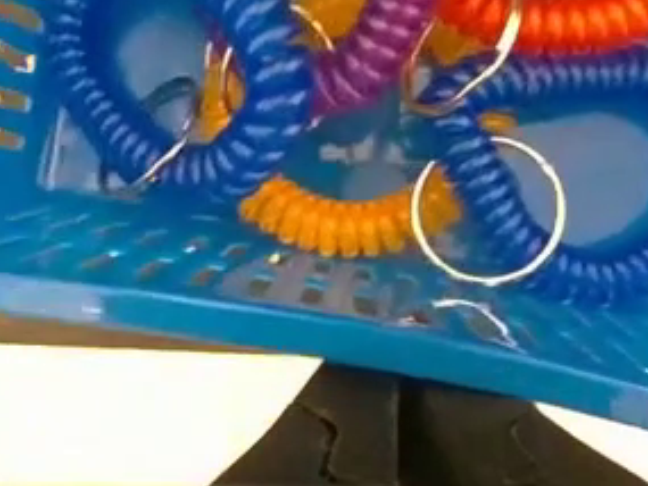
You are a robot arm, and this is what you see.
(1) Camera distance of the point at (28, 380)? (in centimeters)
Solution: 28.8 centimeters
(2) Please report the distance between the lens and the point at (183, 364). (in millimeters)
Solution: 282 millimeters
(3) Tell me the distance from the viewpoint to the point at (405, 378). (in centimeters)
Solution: 8.5 centimeters
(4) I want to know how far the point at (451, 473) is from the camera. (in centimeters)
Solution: 6.9 centimeters
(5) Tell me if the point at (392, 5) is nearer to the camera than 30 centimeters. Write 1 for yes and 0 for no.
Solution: 1
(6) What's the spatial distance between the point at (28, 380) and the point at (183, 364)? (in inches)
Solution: 2.4 inches
